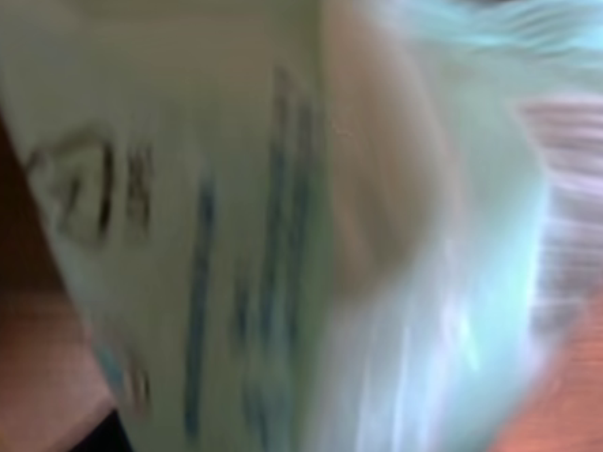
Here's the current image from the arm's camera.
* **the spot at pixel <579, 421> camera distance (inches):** 6.6
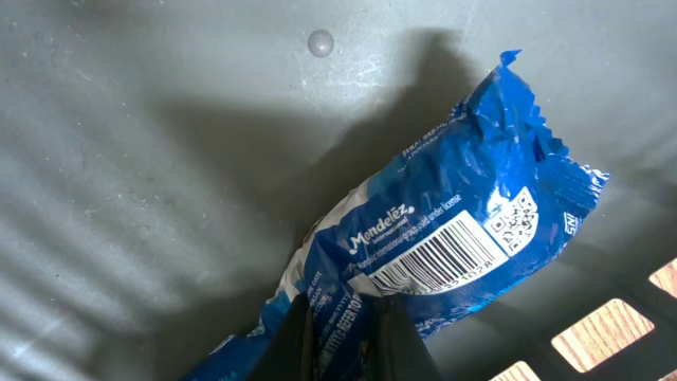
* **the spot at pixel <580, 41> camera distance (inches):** 3.8
